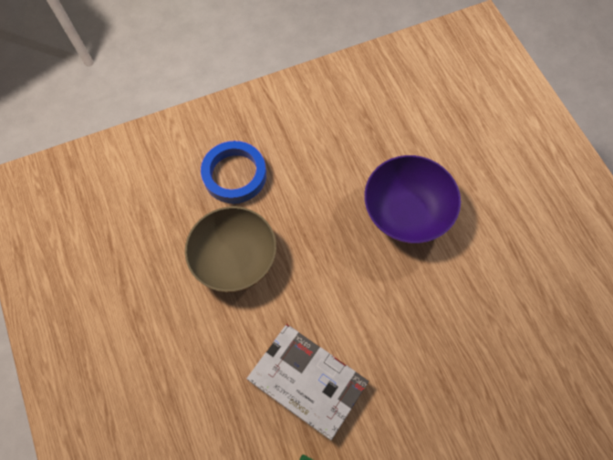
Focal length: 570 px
The distance between the lens and the box near 308,381 is 32 in.
The distance separating the bowl near 412,199 and the box near 308,381 is roughly 13 in.
From the camera's viewpoint, the closer of pixel 213,81 and pixel 601,195 is pixel 601,195.
Relative to the camera, the bowl near 412,199 sits at a depth of 37 in.
Pixel 241,240 sits 36 in from the camera.
The distance between the lens and pixel 359,315 is 34 in.
The distance between the lens and pixel 394,218 is 36 in.
